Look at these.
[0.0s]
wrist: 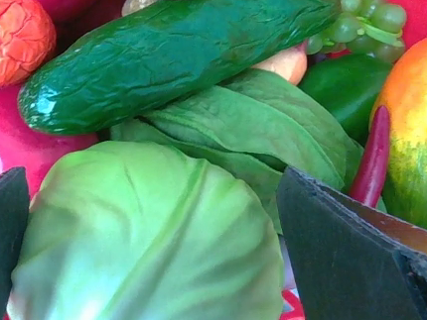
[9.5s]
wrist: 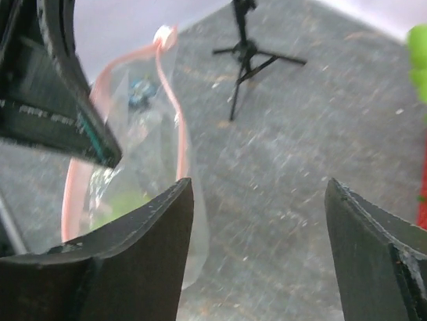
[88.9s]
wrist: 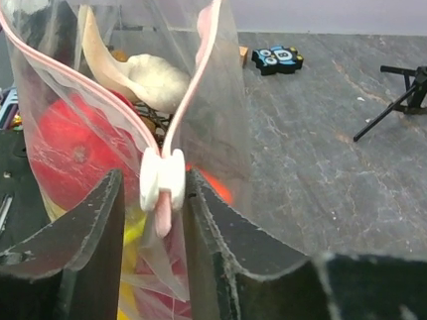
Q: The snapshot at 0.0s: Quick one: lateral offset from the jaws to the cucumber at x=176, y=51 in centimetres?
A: 0.9 cm to the right
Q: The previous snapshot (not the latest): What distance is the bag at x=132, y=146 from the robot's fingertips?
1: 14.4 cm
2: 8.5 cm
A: 1
